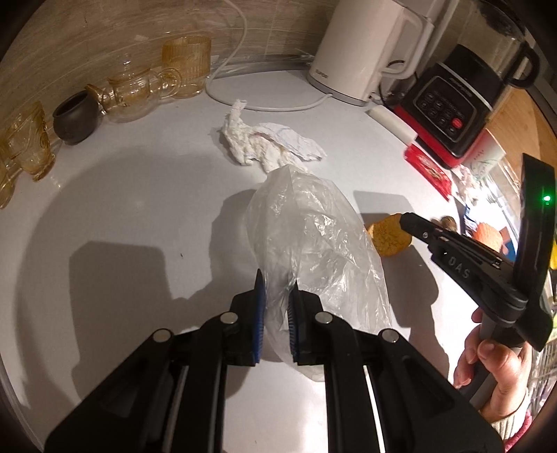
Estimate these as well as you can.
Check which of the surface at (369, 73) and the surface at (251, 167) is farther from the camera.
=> surface at (369, 73)
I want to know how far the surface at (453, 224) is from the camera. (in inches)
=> 8.3
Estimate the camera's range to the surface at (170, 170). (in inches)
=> 7.4
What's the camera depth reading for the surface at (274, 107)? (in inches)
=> 10.8
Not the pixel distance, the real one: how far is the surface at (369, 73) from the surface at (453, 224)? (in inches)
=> 11.7
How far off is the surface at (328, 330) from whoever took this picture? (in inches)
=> 2.5
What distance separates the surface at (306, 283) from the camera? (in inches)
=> 4.3
